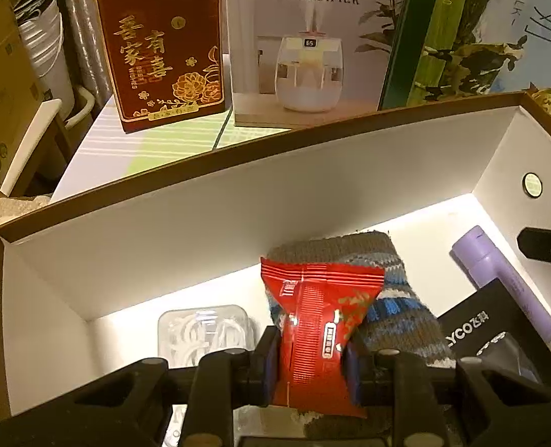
(1) I want to know how far the red packet at [318, 327] is from the camera. I need it in cm. Digits only.
Solution: 13.3
(2) How far is the red packet at [318, 327] from the box at [272, 206] in cm? Digits only.
Solution: 9.7
(3) What depth does the camera see the box at [272, 206] at in cm? Digits only.
Solution: 21.6
(4) Ranking the point at [442, 178] and the point at [51, 349] by distance from the camera, which comes out farther?
Solution: point at [442, 178]
